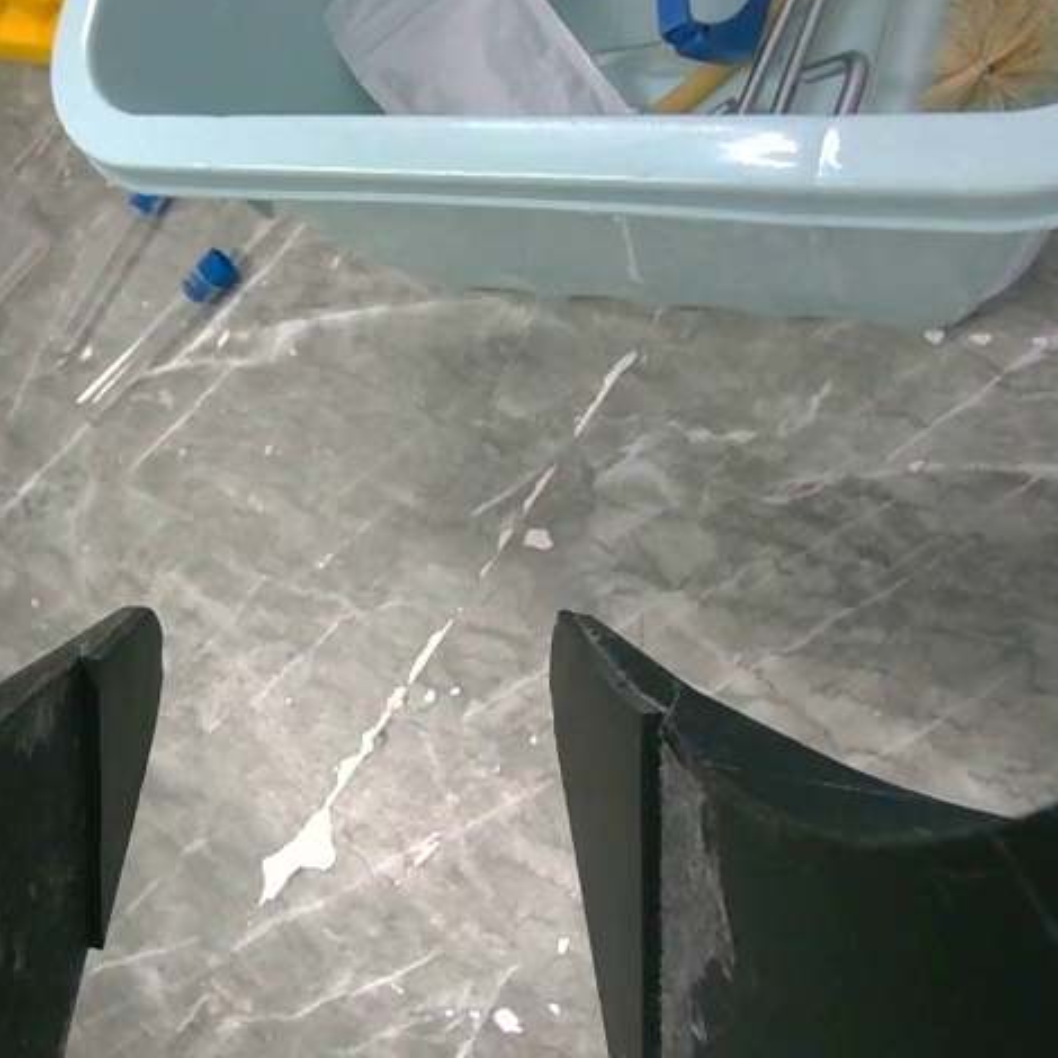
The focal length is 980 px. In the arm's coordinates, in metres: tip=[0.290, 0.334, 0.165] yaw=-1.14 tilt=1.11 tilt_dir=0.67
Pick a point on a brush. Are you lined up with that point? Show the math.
Brush: pixel (1007, 34)
Spot straight below the gripper: (606, 665)
Error right in the picture ≈ 0.109 m
Error up in the picture ≈ 0.130 m
Picture right, in the arm's axes = (cos(yaw), sin(yaw)) = (cos(-1.14), sin(-1.14)) = (0.418, -0.909)
Picture up, in the arm's axes = (-sin(yaw), cos(yaw)) = (0.909, 0.418)
Move = error right * picture right + error up * picture up = 0.109 * (0.418, -0.909) + 0.130 * (0.909, 0.418) = (0.164, -0.045) m
Target = tip + move = (0.290, 0.334) + (0.164, -0.045) = (0.454, 0.289) m
Distance to move = sqrt(0.164^2 + (-0.045)^2) = 0.170 m
Lined up (within 0.02 m)? 0.170 >= 0.02, so no
